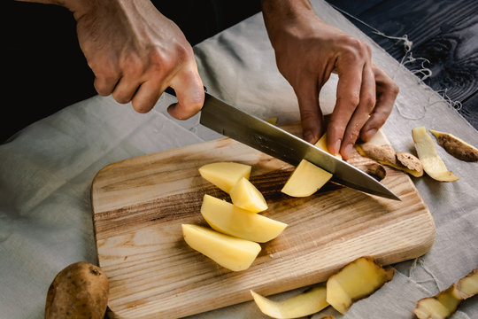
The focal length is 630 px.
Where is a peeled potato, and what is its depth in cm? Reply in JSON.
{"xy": [221, 247], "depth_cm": 50.9}
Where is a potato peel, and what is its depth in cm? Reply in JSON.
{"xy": [356, 283], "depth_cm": 52.3}
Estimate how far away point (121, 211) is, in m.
0.558
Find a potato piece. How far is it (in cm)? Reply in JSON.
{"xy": [239, 221], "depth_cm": 52.9}
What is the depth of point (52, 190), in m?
0.587
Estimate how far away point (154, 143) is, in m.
0.629
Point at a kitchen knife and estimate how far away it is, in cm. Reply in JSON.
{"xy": [283, 144], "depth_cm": 56.3}
